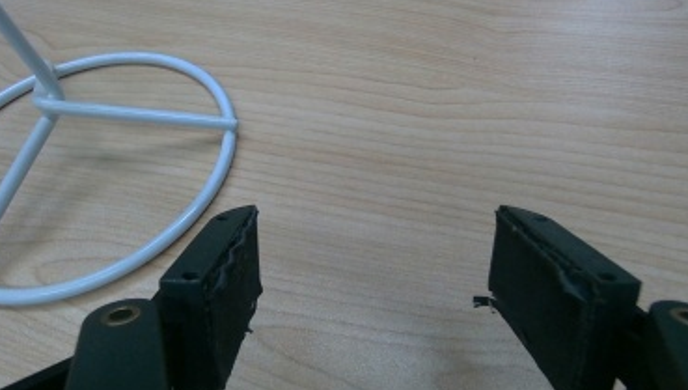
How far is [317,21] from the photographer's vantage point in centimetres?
22.5

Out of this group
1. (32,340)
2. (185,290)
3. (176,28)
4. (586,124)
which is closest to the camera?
(185,290)

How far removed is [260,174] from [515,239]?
10.9 cm

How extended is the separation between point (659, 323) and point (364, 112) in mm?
142

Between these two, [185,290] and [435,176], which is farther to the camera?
[435,176]

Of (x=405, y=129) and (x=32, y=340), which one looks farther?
(x=405, y=129)

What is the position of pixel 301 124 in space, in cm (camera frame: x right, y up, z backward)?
(-1.9, 3.2, -18.2)

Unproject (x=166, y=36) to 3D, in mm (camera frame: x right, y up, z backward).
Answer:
(-98, 88, -225)

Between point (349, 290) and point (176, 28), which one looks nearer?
point (349, 290)

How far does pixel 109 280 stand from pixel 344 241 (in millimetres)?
84

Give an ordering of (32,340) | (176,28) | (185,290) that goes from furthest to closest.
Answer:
1. (176,28)
2. (32,340)
3. (185,290)

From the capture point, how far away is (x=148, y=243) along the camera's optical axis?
14.6 cm

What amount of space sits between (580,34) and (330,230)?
167mm

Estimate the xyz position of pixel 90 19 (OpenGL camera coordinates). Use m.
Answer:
(-0.149, 0.103, -0.239)

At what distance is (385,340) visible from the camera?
12.7 centimetres

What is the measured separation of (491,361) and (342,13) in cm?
19.1

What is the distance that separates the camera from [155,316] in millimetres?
64

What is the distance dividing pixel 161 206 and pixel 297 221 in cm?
5.6

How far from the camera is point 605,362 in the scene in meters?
0.067

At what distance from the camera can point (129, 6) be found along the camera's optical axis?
0.245 metres

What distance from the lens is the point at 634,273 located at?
13.6 cm

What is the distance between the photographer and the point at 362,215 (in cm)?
15.4

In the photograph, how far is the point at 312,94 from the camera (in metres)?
0.193
